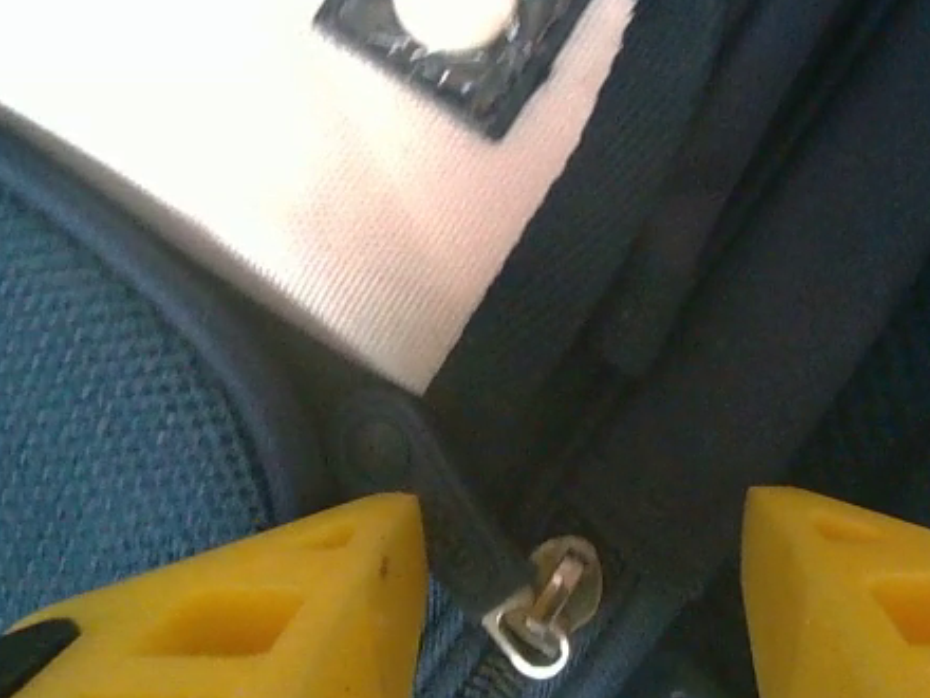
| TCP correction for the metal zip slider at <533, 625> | Left by 0.6 centimeters; down by 1.2 centimeters. |
